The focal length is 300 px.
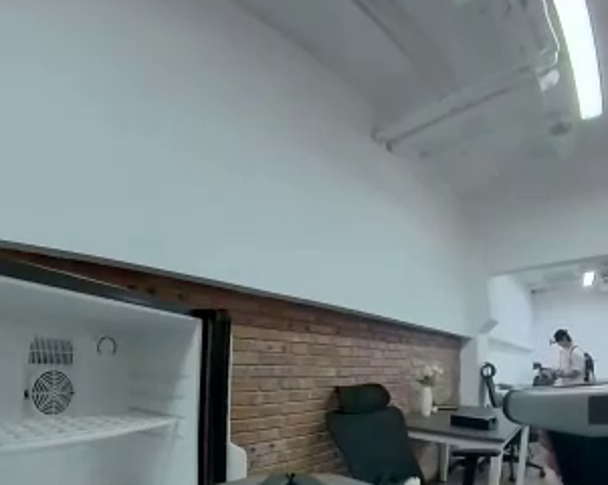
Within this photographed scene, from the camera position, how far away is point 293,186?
151.2cm

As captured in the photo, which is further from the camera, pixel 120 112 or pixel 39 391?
pixel 120 112

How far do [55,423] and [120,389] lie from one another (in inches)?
7.09

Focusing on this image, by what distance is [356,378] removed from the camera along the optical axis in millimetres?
1657

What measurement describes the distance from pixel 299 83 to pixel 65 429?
193.8 cm

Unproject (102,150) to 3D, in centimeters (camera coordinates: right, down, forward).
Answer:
(-65.5, -33.8, 92.2)

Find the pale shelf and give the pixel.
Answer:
(79, 425)

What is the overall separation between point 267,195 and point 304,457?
4.184ft

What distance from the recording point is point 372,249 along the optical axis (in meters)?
1.866

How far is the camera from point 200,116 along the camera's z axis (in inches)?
48.87

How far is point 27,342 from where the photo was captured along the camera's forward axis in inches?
15.15

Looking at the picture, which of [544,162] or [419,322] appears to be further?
[544,162]

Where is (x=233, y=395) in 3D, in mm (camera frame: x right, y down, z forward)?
(-292, 614, 1111)

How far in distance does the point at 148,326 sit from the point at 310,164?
4.263ft

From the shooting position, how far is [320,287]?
1.455 m

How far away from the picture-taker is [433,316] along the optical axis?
2.282m

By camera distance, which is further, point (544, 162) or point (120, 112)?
point (544, 162)

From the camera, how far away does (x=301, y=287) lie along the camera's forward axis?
1373 millimetres
